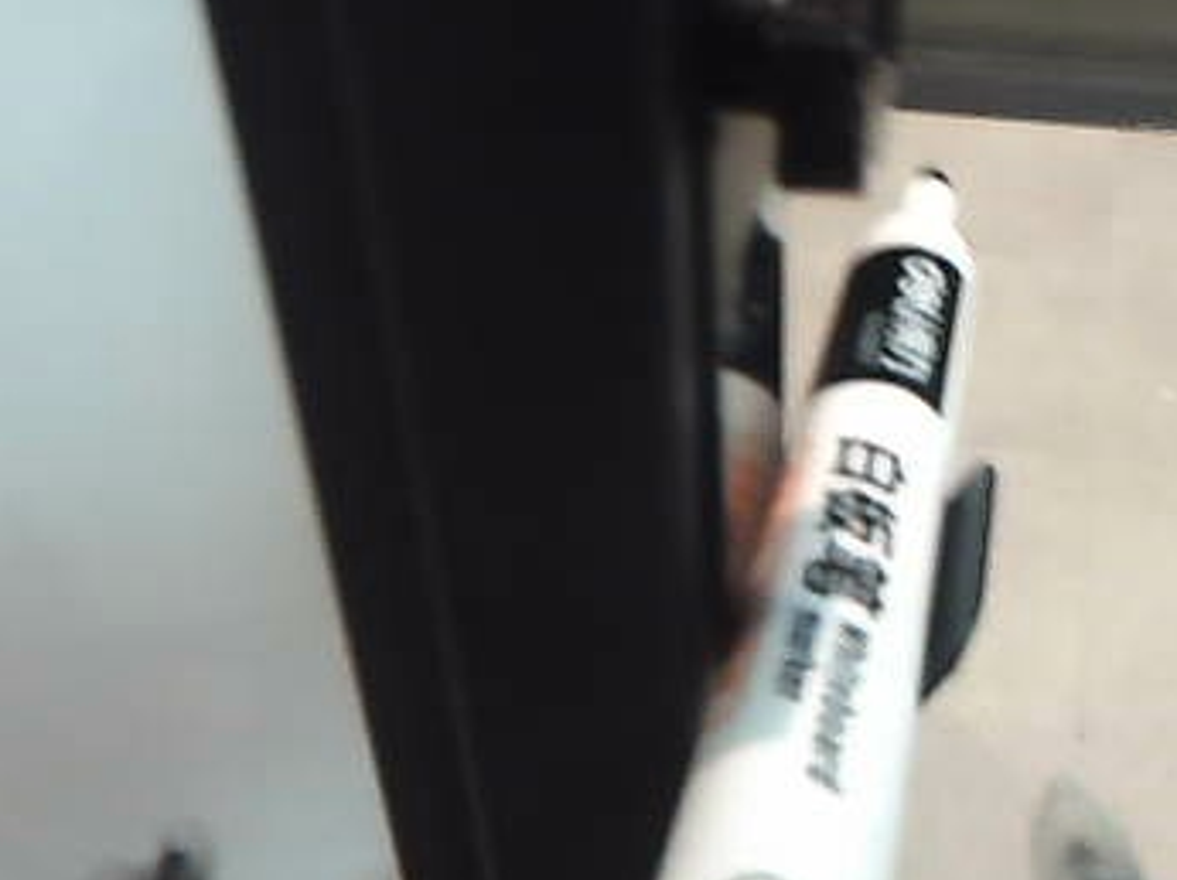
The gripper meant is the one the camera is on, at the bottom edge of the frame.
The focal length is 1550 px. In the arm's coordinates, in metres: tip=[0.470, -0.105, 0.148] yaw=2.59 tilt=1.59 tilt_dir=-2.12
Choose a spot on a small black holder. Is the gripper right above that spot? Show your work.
Small black holder: at (960, 578)
Where the gripper would land: (632, 873)
Error right in the picture ≈ 0.024 m
Error up in the picture ≈ 0.039 m
Picture right, in the arm's axes = (cos(yaw), sin(yaw)) = (cos(2.59), sin(2.59)) = (-0.852, 0.524)
Picture up, in the arm's axes = (-sin(yaw), cos(yaw)) = (-0.524, -0.852)
Move = error right × picture right + error up × picture up = 0.024 × (-0.852, 0.524) + 0.039 × (-0.524, -0.852) = (-0.041, -0.021) m
New position = tip + move = (0.470, -0.105) + (-0.041, -0.021) = (0.429, -0.126) m
Distance to move = √((-0.041)² + (-0.021)²) = 0.046 m
Lined up (within 0.02 m)? 0.046 ≥ 0.02, so no
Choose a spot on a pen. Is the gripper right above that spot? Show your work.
Pen: at (830, 680)
Where the gripper would land: (632, 873)
Error right in the picture ≈ 0.013 m
Error up in the picture ≈ 0.016 m
Picture right, in the arm's axes = (cos(yaw), sin(yaw)) = (cos(2.59), sin(2.59)) = (-0.852, 0.524)
Picture up, in the arm's axes = (-sin(yaw), cos(yaw)) = (-0.524, -0.852)
Move = error right × picture right + error up × picture up = 0.013 × (-0.852, 0.524) + 0.016 × (-0.524, -0.852) = (-0.019, -0.007) m
New position = tip + move = (0.470, -0.105) + (-0.019, -0.007) = (0.451, -0.112) m
Distance to move = √((-0.019)² + (-0.007)²) = 0.02025 m
Lined up (within 0.02 m)? 0.02025 ≥ 0.02, so no
